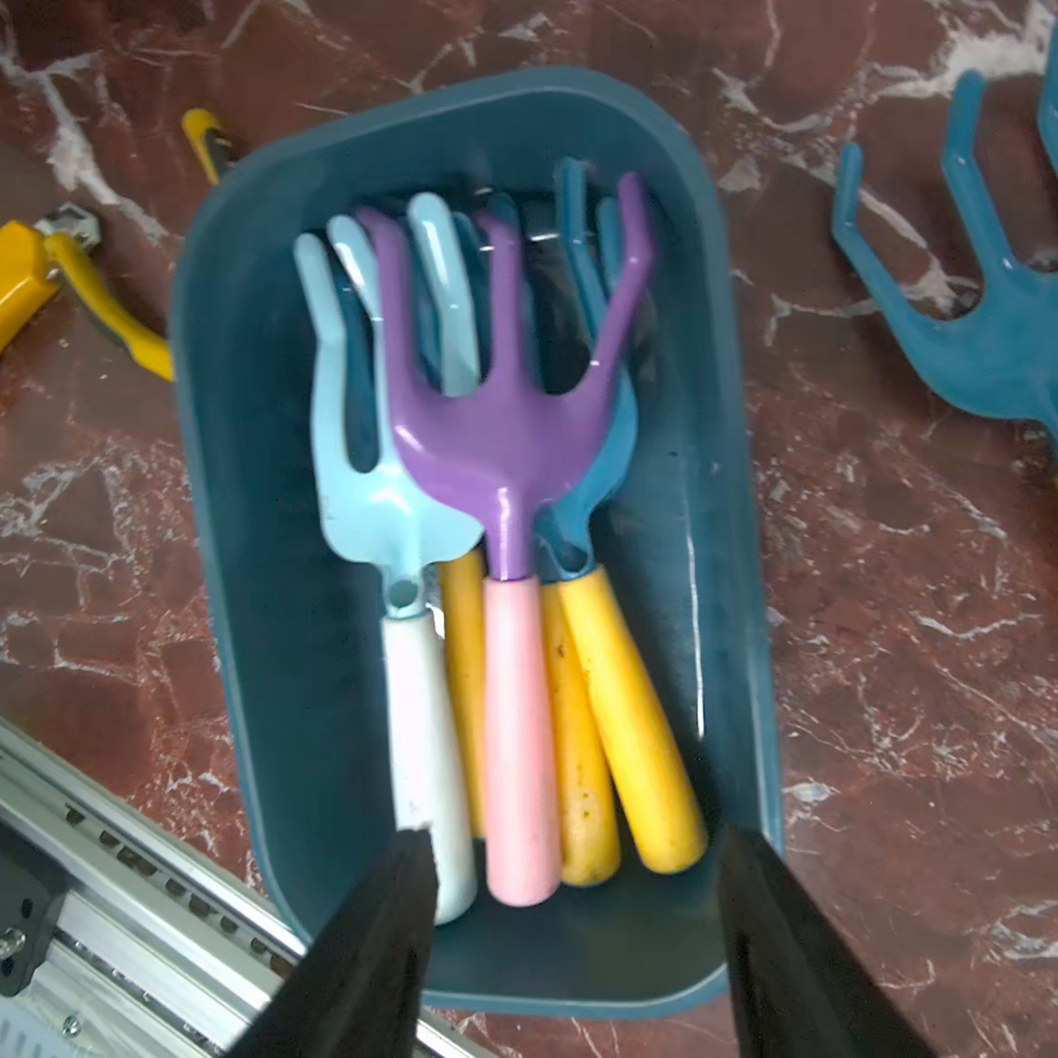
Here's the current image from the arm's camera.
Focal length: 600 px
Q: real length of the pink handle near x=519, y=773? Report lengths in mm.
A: ~99 millimeters.
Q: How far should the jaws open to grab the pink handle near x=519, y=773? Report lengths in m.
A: ~0.022 meters.
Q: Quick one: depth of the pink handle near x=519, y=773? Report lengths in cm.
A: ~19.4 centimeters.
